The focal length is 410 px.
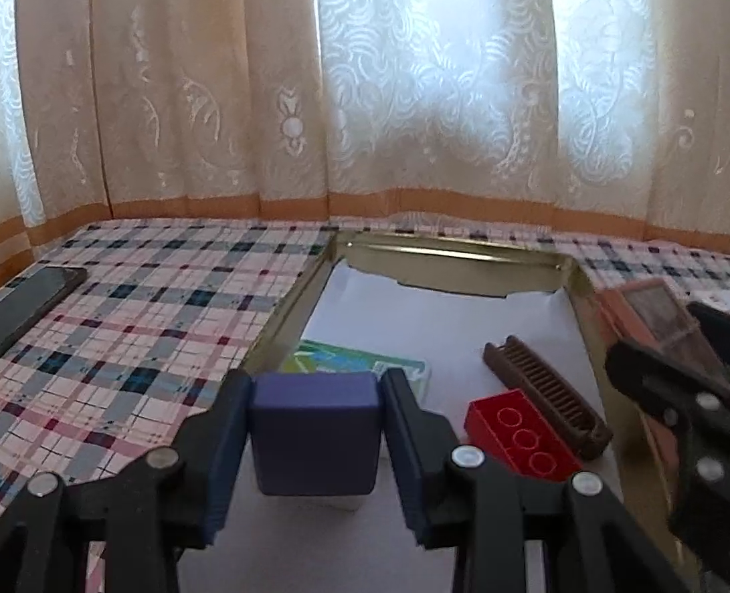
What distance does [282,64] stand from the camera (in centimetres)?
38.1

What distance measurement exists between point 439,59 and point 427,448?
45.1 centimetres

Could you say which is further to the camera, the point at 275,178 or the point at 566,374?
the point at 275,178

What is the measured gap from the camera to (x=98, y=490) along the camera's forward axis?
0.210ft

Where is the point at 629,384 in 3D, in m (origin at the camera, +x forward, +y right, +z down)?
(0.116, 0.091, 0.030)

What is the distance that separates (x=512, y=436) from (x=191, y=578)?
156mm

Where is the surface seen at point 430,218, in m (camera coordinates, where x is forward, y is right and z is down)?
(0.491, 0.081, -0.094)

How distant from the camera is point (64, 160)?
430 mm

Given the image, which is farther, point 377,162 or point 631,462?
point 377,162

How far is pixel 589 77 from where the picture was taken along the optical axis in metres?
0.372

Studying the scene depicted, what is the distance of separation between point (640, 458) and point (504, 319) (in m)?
0.162

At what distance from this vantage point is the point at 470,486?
0.073m

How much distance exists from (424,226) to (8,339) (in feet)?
1.477

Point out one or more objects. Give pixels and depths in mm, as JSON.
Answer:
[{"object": "gold-rimmed metal tray", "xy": [584, 303], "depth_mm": 267}, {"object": "red building brick", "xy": [524, 438], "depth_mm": 178}, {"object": "black smartphone", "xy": [19, 315], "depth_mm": 270}, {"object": "brown comb", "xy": [547, 398], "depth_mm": 209}, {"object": "purple block", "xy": [318, 435], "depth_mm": 111}, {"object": "plaid tablecloth", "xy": [166, 315], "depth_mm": 303}]

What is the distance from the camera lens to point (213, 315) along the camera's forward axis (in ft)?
1.010

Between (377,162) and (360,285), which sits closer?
(360,285)

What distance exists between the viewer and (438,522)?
68mm

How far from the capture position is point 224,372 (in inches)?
9.90
